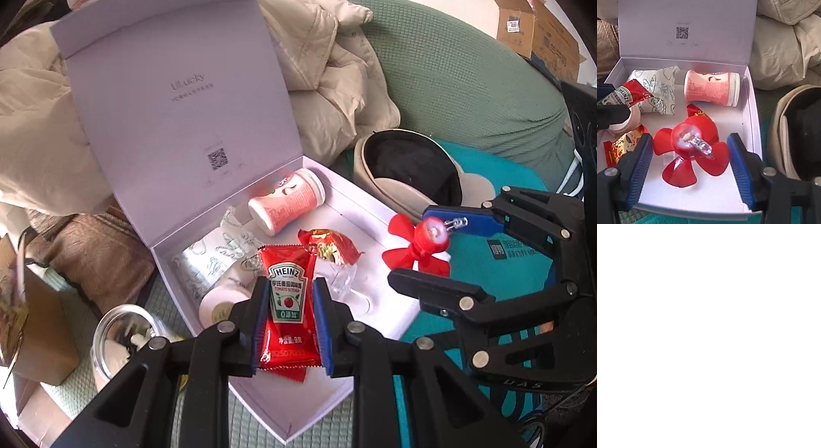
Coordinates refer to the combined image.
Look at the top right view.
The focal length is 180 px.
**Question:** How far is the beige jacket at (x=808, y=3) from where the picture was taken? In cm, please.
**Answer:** 26.5 centimetres.

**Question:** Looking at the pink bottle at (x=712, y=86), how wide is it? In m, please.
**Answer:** 0.044 metres.

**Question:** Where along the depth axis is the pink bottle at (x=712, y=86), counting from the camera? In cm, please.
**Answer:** 26.3 centimetres.

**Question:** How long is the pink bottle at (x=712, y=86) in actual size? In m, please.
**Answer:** 0.083 metres.

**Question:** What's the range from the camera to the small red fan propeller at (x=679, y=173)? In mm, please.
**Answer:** 103 millimetres.

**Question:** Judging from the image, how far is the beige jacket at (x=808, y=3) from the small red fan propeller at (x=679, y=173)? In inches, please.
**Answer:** 14.3 inches.

